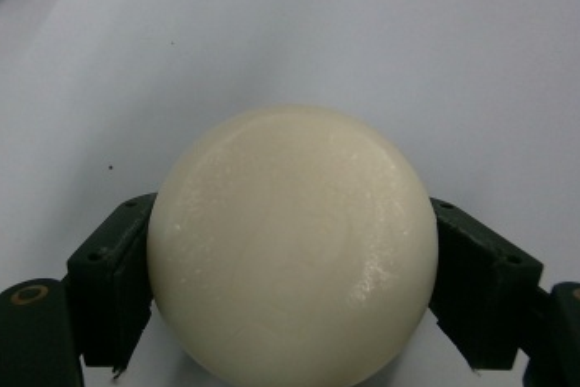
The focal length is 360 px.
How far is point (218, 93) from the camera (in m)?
0.120
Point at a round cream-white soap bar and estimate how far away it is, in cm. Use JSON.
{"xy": [292, 233], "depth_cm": 6.9}
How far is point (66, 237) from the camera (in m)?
0.117
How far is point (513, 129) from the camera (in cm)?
11.2
